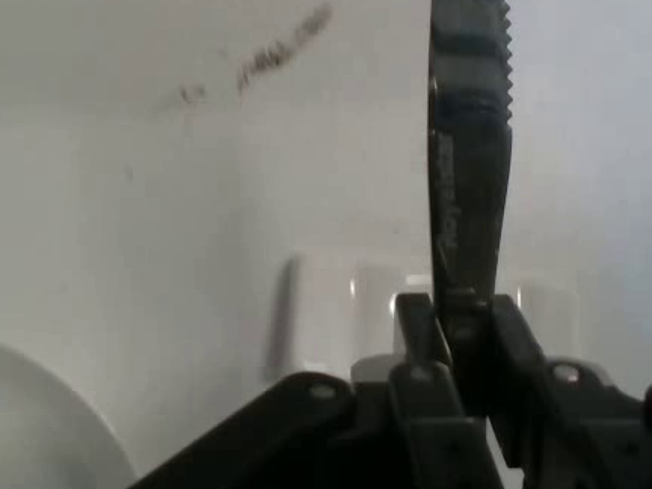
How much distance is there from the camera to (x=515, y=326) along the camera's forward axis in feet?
0.539

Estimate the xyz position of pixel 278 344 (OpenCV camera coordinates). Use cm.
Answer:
(-1.6, 3.4, 31.2)

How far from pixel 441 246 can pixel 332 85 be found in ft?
0.517

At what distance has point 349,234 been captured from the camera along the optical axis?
31.8 centimetres

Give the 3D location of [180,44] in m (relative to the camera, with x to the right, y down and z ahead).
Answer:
(-0.051, -0.071, 0.317)

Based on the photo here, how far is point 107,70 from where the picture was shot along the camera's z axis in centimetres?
31.3

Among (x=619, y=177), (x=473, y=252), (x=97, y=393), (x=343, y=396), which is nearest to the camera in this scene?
(x=343, y=396)

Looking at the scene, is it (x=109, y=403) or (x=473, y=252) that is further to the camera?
(x=109, y=403)

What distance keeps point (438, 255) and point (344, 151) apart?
0.148 meters

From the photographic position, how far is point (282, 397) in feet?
0.445

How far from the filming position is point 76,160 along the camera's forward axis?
309mm

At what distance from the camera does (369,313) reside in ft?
1.002

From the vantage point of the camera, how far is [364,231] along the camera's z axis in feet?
1.047

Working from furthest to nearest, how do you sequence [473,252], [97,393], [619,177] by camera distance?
[619,177] > [97,393] > [473,252]

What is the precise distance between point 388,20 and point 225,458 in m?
0.237

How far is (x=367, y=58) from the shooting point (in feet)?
1.065

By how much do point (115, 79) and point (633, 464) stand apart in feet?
0.804

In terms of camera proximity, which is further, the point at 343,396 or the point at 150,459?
the point at 150,459

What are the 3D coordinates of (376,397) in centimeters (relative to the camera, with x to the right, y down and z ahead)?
(0.8, 2.4, 14.4)

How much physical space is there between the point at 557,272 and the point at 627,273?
0.082 ft

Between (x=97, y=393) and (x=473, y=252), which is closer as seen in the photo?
(x=473, y=252)

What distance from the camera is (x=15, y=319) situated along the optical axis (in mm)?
303
